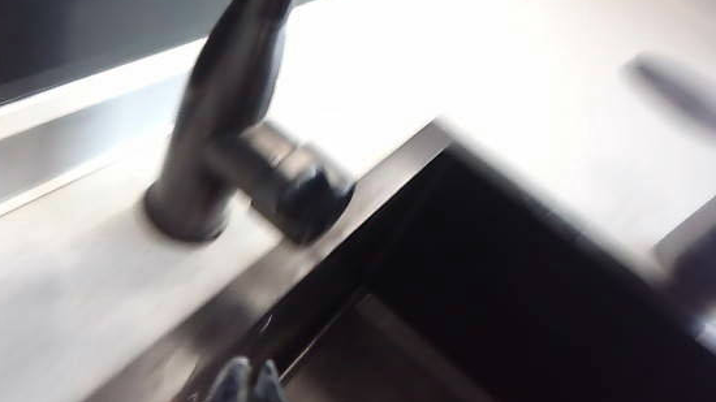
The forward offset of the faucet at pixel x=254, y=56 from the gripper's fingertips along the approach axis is 17 cm.
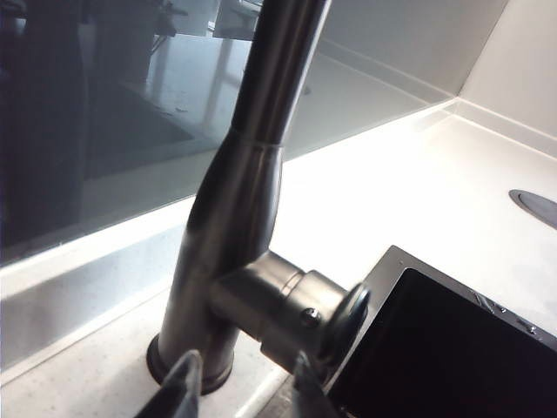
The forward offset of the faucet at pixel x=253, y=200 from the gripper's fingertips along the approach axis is 8 cm.
